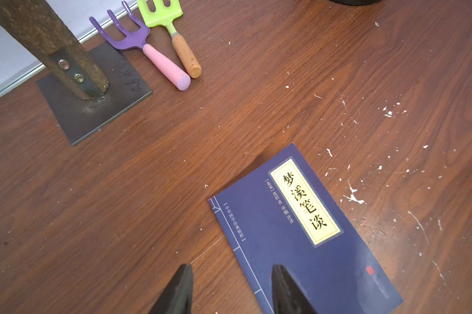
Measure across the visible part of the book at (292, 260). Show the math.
True span ≈ 14.0 cm
Edge pixels: (252, 288), (350, 222)
Span in the image = √((350 - 252)² + (288 - 222)²) = 118 px
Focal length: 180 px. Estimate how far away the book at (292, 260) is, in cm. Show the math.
Depth = focal length × true span / span in the image = 180 × 14.0 / 118 = 21.4 cm
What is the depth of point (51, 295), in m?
0.221
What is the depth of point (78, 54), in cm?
24.4
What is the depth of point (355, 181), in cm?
25.4
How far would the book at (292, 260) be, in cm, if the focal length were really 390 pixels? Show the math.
Depth = focal length × true span / span in the image = 390 × 14.0 / 118 = 46.3 cm
